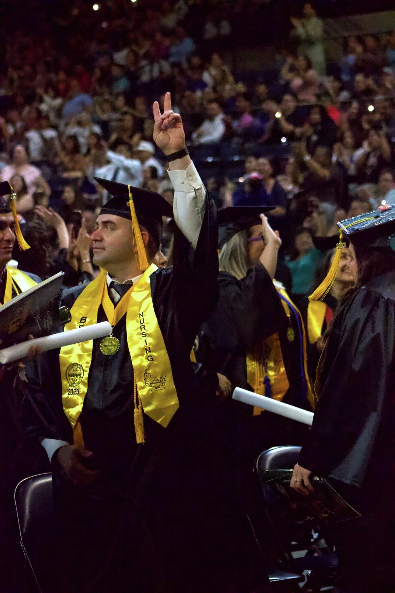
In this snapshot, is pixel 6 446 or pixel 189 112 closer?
pixel 6 446

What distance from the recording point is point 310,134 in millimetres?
15539

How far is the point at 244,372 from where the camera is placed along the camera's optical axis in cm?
674

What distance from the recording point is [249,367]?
6.74m

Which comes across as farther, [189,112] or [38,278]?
[189,112]

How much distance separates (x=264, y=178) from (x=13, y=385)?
773 centimetres

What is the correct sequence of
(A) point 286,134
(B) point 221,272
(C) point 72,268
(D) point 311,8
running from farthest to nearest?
1. (D) point 311,8
2. (A) point 286,134
3. (C) point 72,268
4. (B) point 221,272

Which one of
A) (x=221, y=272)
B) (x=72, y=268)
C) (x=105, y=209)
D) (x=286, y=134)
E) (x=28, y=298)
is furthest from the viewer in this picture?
(x=286, y=134)

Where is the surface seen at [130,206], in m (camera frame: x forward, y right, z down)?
(5.21, -0.26, -0.35)

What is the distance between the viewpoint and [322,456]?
4246 millimetres

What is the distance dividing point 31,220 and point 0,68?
58.5 ft

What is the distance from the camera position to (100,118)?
68.0 ft

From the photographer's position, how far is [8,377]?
6.26m

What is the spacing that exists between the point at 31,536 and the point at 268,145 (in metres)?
12.8

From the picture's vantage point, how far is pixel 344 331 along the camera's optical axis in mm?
4355

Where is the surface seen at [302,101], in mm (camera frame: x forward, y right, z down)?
(17984, 1405, -2609)

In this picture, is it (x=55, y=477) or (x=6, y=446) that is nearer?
(x=55, y=477)

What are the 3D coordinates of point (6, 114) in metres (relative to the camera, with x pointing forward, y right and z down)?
(23.09, -3.29, -3.14)

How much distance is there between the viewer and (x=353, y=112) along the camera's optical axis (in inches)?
611

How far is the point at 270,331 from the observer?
6.55 metres

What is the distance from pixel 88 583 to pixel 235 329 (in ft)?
6.42

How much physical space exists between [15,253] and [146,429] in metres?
3.38

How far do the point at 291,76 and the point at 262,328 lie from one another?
13.0 metres
